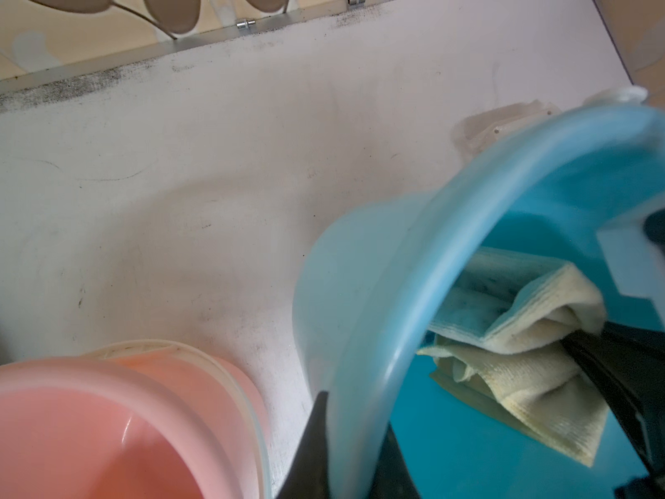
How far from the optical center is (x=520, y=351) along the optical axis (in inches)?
5.58

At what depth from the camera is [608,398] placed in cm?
13.6

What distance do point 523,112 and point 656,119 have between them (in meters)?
0.376

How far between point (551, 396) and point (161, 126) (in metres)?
0.471

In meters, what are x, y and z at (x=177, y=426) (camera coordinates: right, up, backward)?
(-0.081, -0.087, -0.152)

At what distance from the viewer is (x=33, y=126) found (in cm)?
37.4

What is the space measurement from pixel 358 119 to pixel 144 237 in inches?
11.94

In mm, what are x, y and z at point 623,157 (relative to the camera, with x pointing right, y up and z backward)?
(92, 27, -82)

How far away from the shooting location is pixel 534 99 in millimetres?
375

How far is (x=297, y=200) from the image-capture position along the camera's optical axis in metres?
0.359

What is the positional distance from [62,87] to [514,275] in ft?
1.800

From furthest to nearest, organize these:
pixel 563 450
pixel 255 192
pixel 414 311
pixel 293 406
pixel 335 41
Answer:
pixel 335 41 → pixel 255 192 → pixel 293 406 → pixel 563 450 → pixel 414 311

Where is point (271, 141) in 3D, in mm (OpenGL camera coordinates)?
(-79, 133, -371)

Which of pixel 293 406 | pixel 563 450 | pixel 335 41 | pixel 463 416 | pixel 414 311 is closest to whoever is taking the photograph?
pixel 414 311

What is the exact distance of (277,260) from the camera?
1.141 feet

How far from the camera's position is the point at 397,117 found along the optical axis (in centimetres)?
37.4

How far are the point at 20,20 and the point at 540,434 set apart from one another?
24.53 inches

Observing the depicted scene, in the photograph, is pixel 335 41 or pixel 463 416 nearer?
pixel 463 416

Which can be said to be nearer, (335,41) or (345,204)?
(345,204)

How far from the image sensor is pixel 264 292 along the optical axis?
0.342 m

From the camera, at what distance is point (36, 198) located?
1.184 feet

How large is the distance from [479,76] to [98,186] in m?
0.523

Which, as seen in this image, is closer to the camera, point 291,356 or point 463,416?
point 463,416
